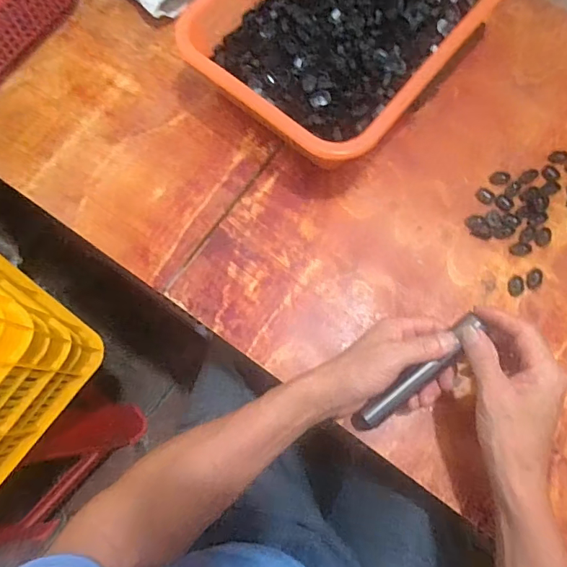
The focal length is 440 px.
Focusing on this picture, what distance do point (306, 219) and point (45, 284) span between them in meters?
0.798

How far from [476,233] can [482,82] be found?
0.200 m

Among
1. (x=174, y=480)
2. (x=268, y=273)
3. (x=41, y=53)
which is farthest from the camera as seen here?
(x=41, y=53)

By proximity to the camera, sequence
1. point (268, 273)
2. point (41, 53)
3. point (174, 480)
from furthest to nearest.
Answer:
point (41, 53) > point (268, 273) > point (174, 480)

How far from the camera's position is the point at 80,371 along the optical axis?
2.100ft

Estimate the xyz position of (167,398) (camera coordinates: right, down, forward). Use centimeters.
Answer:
(-28.8, 28.6, 109.2)

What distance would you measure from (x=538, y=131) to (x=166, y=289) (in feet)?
1.538

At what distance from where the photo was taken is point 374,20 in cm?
50.1

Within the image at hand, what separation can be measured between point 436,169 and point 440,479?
1.092 feet

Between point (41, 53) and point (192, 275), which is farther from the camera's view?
point (41, 53)

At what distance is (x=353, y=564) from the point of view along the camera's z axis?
476 millimetres

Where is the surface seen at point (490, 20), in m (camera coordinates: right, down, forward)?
(0.263, -0.334, 0.557)

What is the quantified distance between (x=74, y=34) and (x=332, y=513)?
27.03 inches

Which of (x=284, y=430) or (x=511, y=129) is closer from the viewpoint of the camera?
(x=284, y=430)

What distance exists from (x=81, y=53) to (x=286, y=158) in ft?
0.962

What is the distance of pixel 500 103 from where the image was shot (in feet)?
1.741

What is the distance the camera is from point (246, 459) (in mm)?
369

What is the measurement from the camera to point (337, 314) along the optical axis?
1.521 feet

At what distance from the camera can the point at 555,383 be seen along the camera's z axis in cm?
33.9

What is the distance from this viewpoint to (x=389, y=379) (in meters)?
0.372

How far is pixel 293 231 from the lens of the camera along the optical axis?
1.609 feet

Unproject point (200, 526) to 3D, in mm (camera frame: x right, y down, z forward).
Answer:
(-68, 199, 360)
